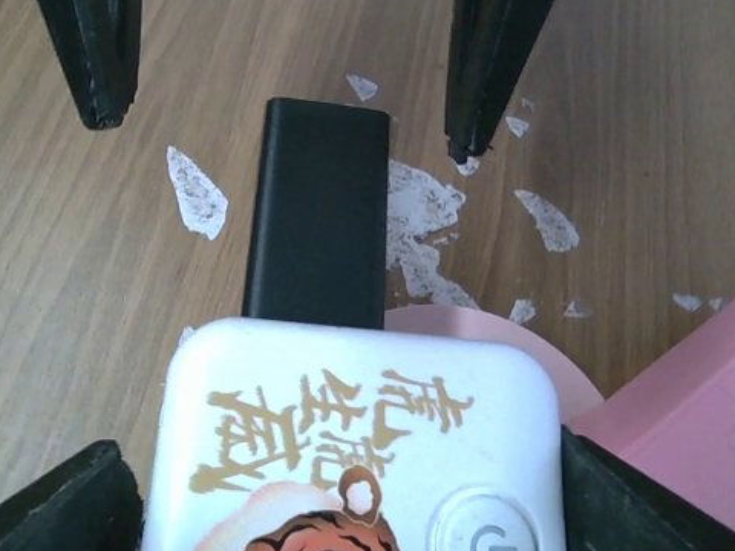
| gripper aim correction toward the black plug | Left by 4 mm; up by 33 mm |
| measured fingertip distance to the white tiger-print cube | 21 mm |
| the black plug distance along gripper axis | 31 mm |
